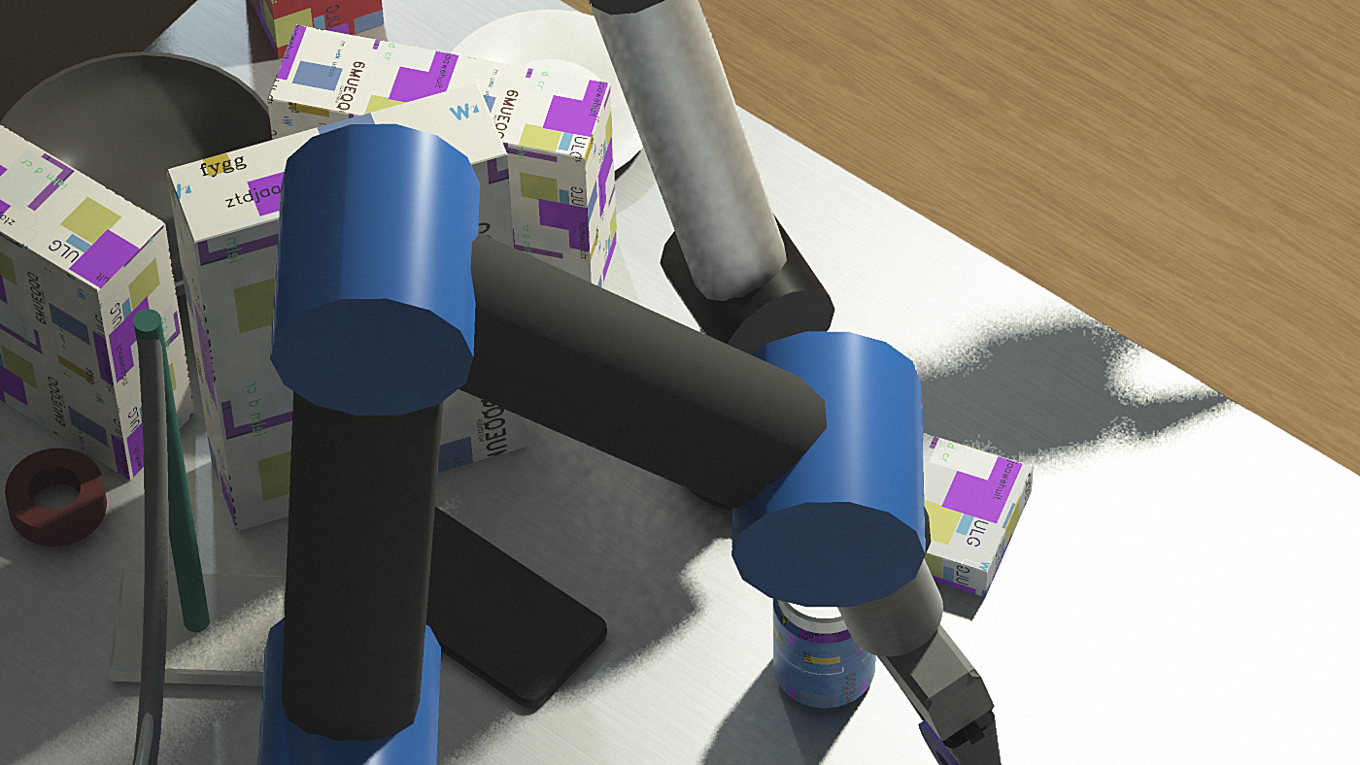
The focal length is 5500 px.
Operator: distance from camera to the phone at [504, 616]? [cm]
Robot: About 329 cm
Operator: Give the depth of the box at [970, 511] relative to the camera. [cm]
Robot: About 331 cm
Operator: What's the camera's distance to pixel [390, 648]? [cm]
Robot: About 295 cm
Operator: checking depth order, pixel [76, 353] or pixel [1005, 177] nearer the camera?
Robot: Pixel [76, 353]
Operator: which one is more distant pixel [239, 379] or pixel [374, 434]
Robot: Pixel [239, 379]
Operator: From the camera, how far is pixel [110, 597]? [cm]
Robot: About 332 cm
